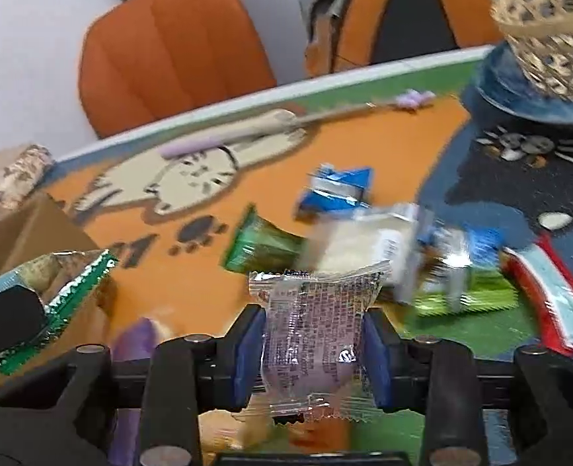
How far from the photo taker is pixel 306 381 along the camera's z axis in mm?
133

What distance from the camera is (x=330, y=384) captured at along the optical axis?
0.437ft

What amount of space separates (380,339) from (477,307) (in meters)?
0.139

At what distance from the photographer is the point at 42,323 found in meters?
0.163

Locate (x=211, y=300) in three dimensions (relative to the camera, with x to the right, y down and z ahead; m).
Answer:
(-0.051, 0.046, 0.333)

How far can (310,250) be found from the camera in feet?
0.956

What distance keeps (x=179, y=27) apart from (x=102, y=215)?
2.436 feet

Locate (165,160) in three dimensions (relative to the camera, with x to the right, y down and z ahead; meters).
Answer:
(-0.141, -0.082, 0.557)

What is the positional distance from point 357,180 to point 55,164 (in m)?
0.657

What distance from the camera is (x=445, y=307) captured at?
9.03 inches

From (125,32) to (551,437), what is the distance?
126.6 cm

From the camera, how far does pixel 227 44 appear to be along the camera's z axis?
3.496 feet

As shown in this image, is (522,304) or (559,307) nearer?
(559,307)

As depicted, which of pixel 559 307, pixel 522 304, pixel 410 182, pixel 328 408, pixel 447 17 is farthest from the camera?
pixel 447 17

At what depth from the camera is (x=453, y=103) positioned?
0.381 metres

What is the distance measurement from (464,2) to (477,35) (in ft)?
0.179

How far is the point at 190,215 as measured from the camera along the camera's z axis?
433 millimetres

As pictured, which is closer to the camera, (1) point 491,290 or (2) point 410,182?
(1) point 491,290

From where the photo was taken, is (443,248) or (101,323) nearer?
(443,248)

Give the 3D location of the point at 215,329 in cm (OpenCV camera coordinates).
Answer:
(-4.6, 6.2, 30.9)

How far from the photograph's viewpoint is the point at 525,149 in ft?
0.983

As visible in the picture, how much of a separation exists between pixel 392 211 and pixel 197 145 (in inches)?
12.07

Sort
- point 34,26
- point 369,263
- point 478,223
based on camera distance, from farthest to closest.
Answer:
point 34,26 → point 478,223 → point 369,263
